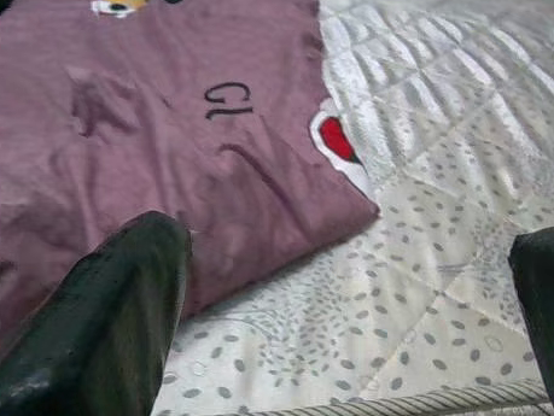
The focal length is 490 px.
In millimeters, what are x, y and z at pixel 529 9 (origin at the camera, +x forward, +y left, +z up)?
(749, -395, 312)

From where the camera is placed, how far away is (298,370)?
0.919 ft

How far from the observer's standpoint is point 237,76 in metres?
0.50

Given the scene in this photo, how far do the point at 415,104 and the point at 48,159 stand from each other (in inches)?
14.56

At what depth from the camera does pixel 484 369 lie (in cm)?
27.6

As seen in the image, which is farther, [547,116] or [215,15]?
[215,15]

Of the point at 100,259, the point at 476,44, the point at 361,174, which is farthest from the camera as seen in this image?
the point at 476,44

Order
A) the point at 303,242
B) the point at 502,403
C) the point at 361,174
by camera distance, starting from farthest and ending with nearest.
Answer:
the point at 361,174 > the point at 303,242 > the point at 502,403

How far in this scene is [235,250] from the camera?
301mm

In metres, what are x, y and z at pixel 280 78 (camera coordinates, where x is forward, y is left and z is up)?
(0.481, -0.004, 0.125)

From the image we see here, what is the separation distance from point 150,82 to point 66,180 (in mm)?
241

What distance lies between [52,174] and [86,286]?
0.788ft

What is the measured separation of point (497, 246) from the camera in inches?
13.88

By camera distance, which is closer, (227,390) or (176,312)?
(176,312)

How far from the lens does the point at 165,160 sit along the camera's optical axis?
0.978ft

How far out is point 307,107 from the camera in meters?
0.44

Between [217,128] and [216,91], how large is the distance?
15.6 cm

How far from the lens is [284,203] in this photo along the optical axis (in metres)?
0.33

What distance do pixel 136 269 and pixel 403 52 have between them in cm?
61.5

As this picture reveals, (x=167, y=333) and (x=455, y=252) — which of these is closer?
(x=167, y=333)

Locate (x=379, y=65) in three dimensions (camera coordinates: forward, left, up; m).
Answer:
(0.595, -0.125, 0.174)

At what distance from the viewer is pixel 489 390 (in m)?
0.26

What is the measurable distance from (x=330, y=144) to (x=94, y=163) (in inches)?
7.42
